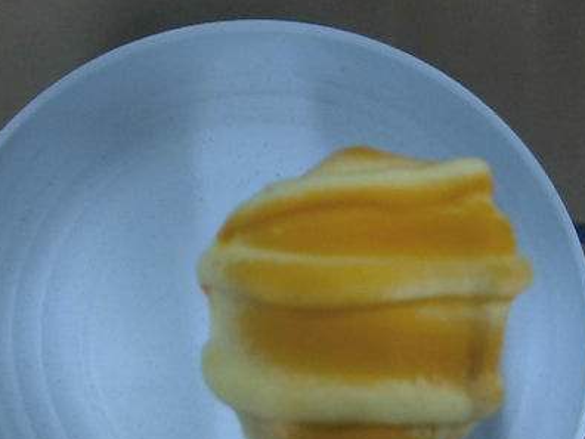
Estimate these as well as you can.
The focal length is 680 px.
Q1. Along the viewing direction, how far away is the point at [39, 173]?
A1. ~20.4 cm

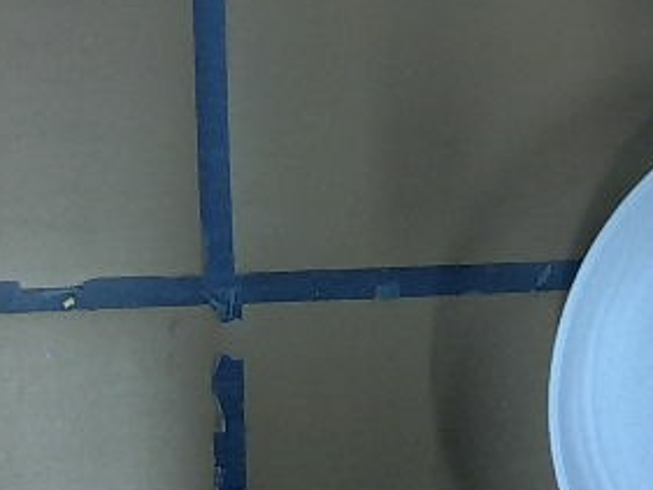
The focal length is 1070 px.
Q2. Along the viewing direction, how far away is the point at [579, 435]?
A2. ~35.2 cm

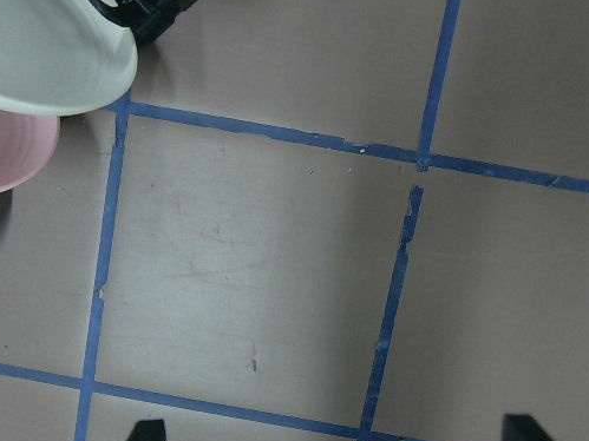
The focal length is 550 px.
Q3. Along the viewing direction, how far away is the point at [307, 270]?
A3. ~44.5 cm

